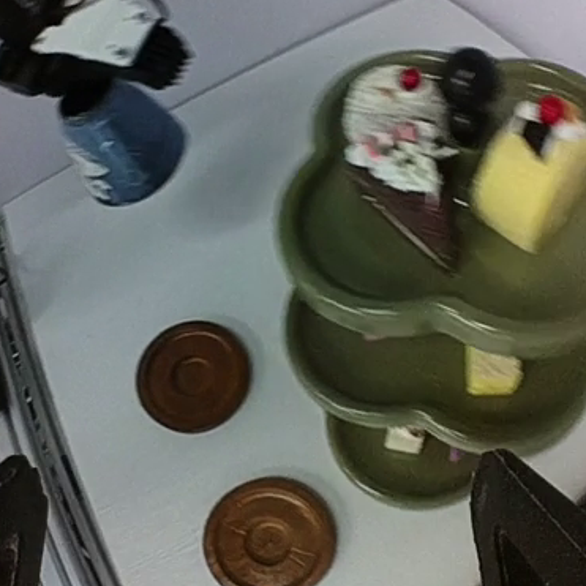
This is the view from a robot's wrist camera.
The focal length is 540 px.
**Question:** A lid slides in horizontally and hides the yellow cake at (536, 169) only after hiding the chocolate slice at (400, 161). From which side of the image does it enter: right or left?
**Answer:** left

**Question:** After a quarter turn to the right, which edge would the yellow cake at (536, 169) be closer to, the top or bottom?
**Answer:** bottom

**Question:** Which side should I shove the chocolate slice at (400, 161) from, left or right, so it slides out of the frame across the more distant side edge?
**Answer:** right

